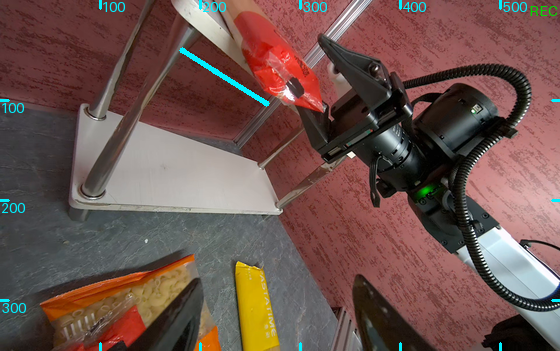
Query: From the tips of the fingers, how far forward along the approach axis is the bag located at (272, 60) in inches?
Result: ~4.5 inches
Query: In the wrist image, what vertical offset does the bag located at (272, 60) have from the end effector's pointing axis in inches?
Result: 3.6 inches up
